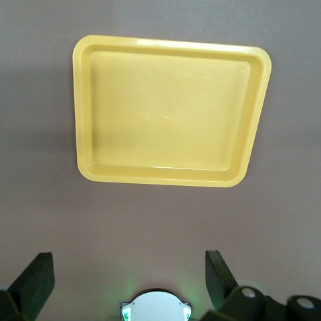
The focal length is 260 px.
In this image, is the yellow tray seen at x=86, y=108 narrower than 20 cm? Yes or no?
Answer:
No.
